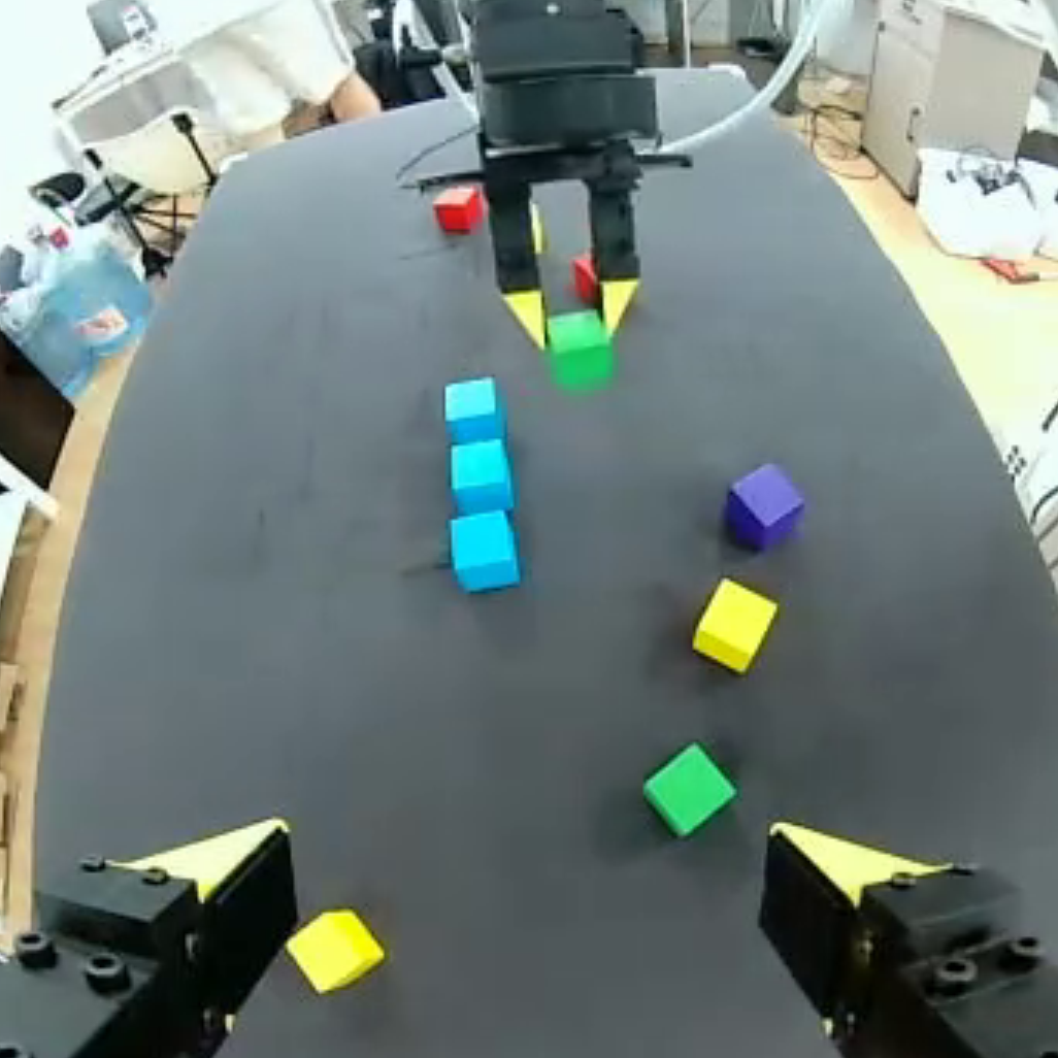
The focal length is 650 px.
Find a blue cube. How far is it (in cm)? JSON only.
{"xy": [484, 536], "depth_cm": 34.3}
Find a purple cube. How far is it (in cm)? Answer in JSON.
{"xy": [765, 505], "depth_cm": 32.5}
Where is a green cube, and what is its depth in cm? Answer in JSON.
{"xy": [691, 790], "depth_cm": 27.7}
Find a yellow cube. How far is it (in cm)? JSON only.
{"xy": [737, 614], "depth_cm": 30.5}
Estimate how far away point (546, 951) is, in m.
0.283
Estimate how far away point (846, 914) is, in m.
0.076
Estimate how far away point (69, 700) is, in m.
0.381
